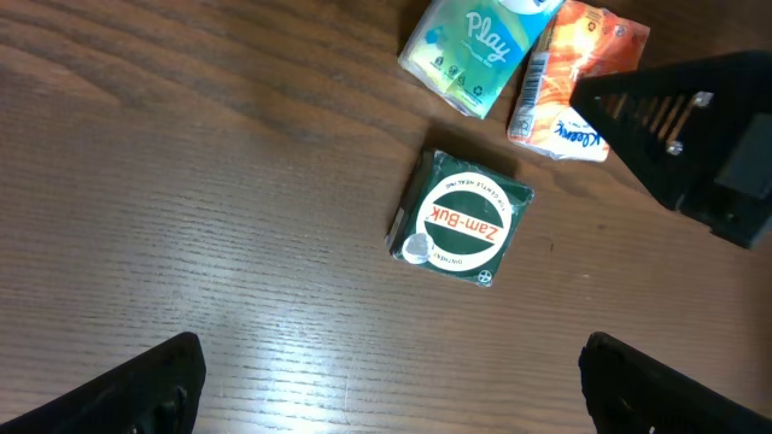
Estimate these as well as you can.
Toward which side of the frame must the teal Play tissue pack at column 475, row 35 be moved to get to the orange pack at column 591, row 46? Say left or right. -> Right.
Toward the green pack at column 465, row 204: must the orange pack at column 591, row 46 shift left or right in the frame? -> Left.
Based on this camera view, which vertical direction (up or down) moves the gripper away from the teal Play tissue pack at column 475, row 35? -> Down.
Considering only vertical motion in the image, which direction moves the gripper away from the orange pack at column 591, row 46? -> Down.
To get the green pack at column 465, row 204 onto the orange pack at column 591, row 46, is the required image direction down or up? -> Up.
